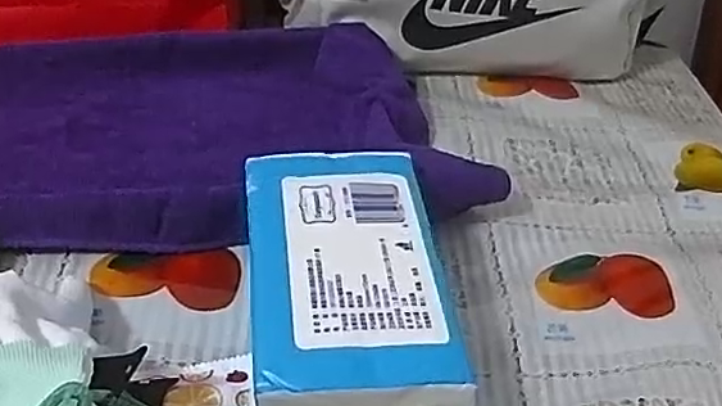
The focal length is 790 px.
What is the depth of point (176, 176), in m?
0.505
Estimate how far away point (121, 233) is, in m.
0.441
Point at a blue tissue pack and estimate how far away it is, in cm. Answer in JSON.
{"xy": [361, 374], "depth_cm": 30.4}
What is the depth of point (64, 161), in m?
0.522
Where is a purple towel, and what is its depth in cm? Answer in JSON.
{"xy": [118, 141], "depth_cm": 54.1}
